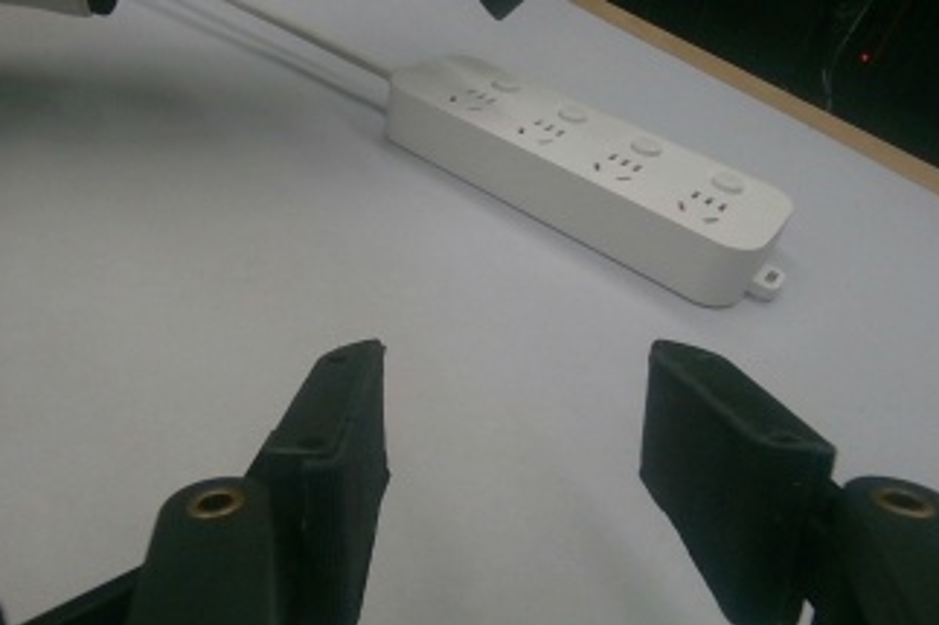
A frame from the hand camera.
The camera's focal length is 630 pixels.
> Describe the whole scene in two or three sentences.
A white power strip with four outlets and a button by each one lies on a pale tabletop, its cord running off toward the upper left. Two black gripper jaws are open in the foreground. The table has a tan edge at the upper right, with a dark area and a small red light beyond it.
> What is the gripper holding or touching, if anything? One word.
Nothing
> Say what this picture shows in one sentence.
An open black gripper faces a white multi-outlet power strip on a light-coloured table.
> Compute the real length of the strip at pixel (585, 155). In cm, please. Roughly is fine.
19
